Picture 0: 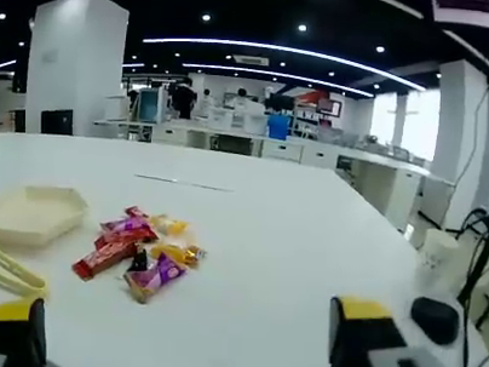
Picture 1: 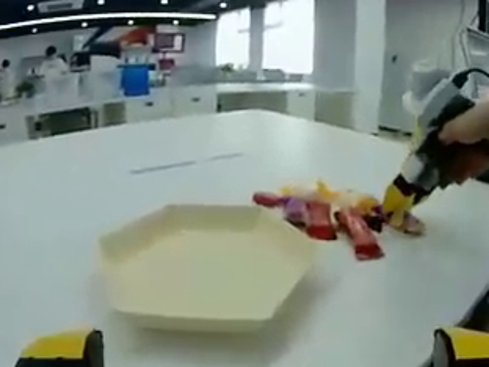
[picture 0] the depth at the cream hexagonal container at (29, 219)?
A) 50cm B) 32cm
B

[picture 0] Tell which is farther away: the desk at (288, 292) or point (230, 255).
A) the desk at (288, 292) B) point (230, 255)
B

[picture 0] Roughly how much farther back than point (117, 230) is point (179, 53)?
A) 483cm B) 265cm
A

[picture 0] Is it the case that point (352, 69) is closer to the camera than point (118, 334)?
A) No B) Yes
A

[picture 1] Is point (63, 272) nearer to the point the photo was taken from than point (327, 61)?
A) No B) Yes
B

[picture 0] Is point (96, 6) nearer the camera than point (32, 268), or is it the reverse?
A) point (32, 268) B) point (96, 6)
A

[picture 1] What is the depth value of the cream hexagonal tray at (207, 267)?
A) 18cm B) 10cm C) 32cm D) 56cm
C

